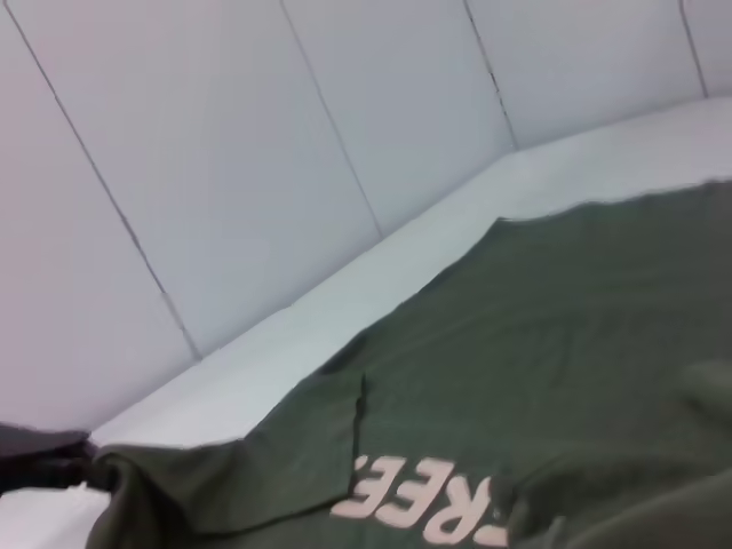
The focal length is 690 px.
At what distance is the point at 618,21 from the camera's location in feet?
3.649

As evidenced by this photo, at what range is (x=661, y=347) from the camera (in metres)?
0.478

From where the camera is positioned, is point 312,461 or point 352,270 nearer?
point 312,461

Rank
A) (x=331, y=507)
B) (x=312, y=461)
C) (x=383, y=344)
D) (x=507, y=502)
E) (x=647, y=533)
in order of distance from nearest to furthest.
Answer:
(x=647, y=533), (x=507, y=502), (x=331, y=507), (x=312, y=461), (x=383, y=344)

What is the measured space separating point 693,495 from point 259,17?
3.041 ft

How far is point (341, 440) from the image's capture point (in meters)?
0.553

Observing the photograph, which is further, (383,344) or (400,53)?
(400,53)

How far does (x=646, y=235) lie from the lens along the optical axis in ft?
2.243

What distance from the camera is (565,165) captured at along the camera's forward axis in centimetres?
110.0

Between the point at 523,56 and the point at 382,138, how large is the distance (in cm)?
31.2

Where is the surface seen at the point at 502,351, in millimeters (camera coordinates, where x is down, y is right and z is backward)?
(63, 108, -576)

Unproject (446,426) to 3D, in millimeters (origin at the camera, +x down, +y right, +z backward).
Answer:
(108, 53, -501)

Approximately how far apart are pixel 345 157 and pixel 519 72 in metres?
0.392

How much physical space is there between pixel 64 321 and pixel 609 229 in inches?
26.18

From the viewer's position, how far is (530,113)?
1319 millimetres

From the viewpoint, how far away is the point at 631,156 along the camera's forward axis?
975 mm

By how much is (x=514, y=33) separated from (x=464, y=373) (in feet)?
2.869

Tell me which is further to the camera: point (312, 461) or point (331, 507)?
point (312, 461)

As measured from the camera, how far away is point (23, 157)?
0.854 m

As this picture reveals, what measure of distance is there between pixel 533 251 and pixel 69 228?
1.891ft

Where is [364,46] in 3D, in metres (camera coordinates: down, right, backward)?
(-0.386, -0.014, -1.165)

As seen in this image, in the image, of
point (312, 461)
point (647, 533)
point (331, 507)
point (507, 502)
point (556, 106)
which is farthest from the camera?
point (556, 106)

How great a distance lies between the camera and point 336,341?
793 mm
